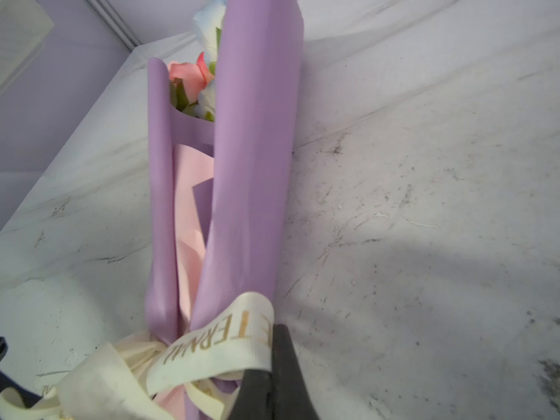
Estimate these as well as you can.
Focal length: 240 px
What's the distance to the spot at x=167, y=356 from the camera position (centimeters)? Answer: ~10.8 centimeters
i need the depth for the spot at x=297, y=385
Answer in centimeters. Answer: ~6.6 centimeters
From this vantage point, how far off is the spot at x=486, y=207 (centimeters)? Answer: ~16.2 centimeters
Give the depth of the spot at x=352, y=190 relative to the camera. Answer in centimeters. Answer: ~20.1 centimeters
Identify whichever of the spot at x=173, y=260 and the spot at x=31, y=45 lies farther from the camera. Answer: the spot at x=31, y=45
Give me the depth of the spot at x=111, y=264. Answer in centimeters. Answer: ~27.6 centimeters
